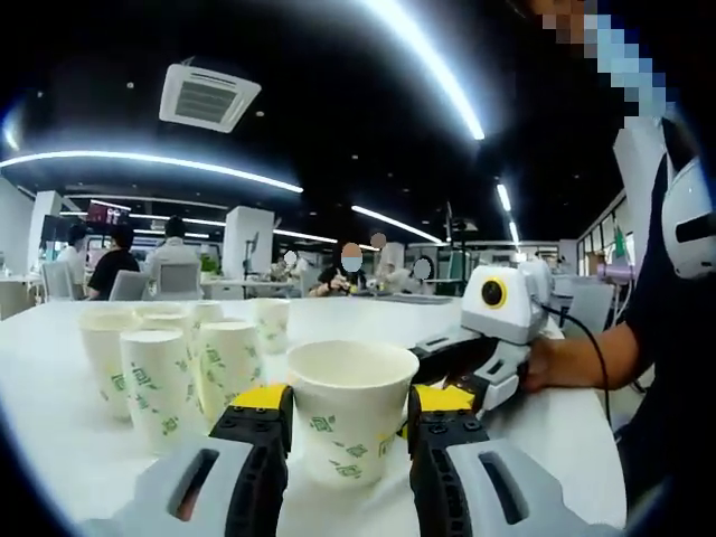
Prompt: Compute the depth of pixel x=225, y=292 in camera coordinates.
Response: 2.57 meters

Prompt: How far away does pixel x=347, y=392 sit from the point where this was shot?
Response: 0.09 meters

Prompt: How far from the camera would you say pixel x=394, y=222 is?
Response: 5.31 meters

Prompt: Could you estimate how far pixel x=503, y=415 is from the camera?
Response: 0.17 meters

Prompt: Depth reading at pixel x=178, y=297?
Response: 1.65 meters

